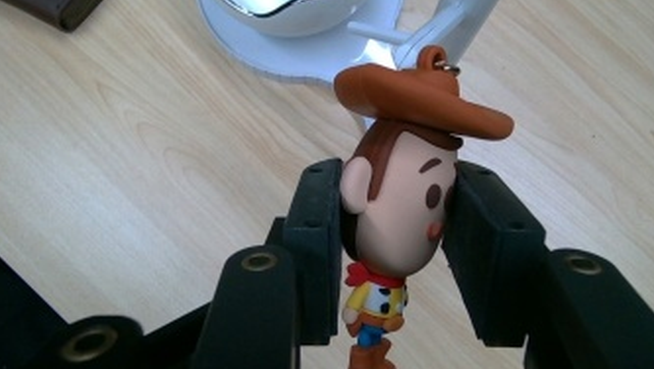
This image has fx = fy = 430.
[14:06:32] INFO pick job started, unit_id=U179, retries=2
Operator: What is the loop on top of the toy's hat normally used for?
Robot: It is used to attach the toy to keys or a bag.
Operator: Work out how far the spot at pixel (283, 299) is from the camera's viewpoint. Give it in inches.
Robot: 2.5 inches.
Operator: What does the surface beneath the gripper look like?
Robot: It is a light surface with a wood-grain pattern.
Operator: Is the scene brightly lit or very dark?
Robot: Brightly lit
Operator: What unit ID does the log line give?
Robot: U179
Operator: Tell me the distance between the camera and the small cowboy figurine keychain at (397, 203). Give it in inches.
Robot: 3.5 inches.
